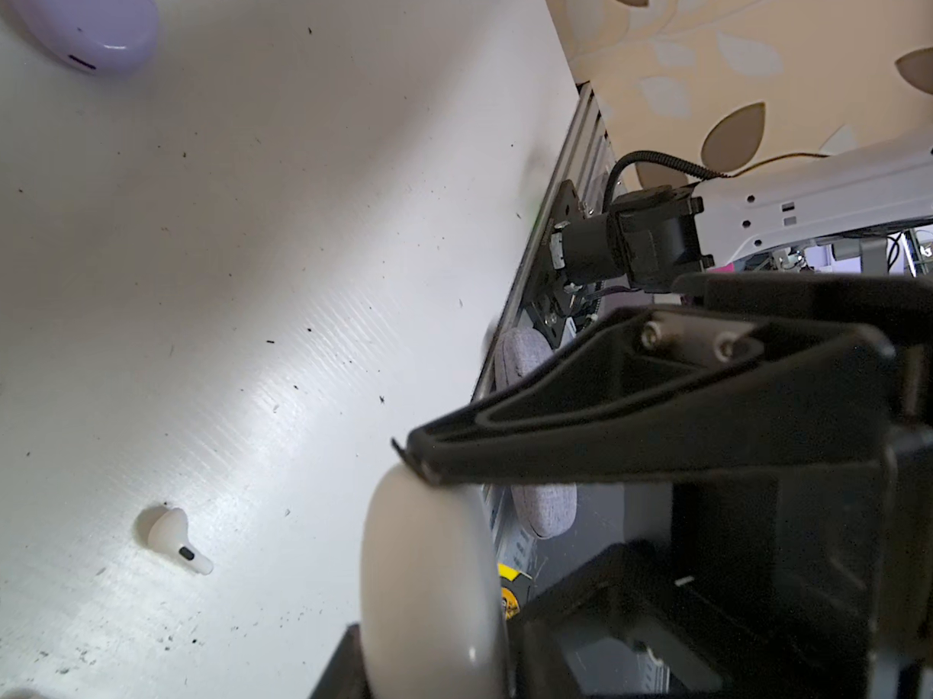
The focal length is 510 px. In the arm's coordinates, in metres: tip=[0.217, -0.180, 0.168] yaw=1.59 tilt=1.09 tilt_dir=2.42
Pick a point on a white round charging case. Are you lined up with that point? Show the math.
White round charging case: pixel (434, 636)
Where the gripper would land if lowered vertically: (101, 580)
Offset right in the picture ≈ -0.021 m, after correcting for the viewing angle (in raw pixels, the point is right of the landing spot)
Offset up in the picture ≈ 0.009 m, after correcting for the viewing angle (in raw pixels, the point is below the landing spot)
Picture right, in the arm's axes = (cos(yaw), sin(yaw)) = (cos(1.59), sin(1.59)) = (-0.019, 1.000)
Picture up, in the arm's axes = (-sin(yaw), cos(yaw)) = (-1.000, -0.019)
Move = offset right · picture right + offset up · picture up = -0.021 · (-0.019, 1.000) + 0.009 · (-1.000, -0.019) = (-0.009, -0.021) m
Goal = tip + move = (0.217, -0.180) + (-0.009, -0.021) = (0.208, -0.201) m
Length of the move = √((-0.009)² + (-0.021)²) = 0.023 m
Lined up (within 0.02 m)? 0.023 ≥ 0.02, so no
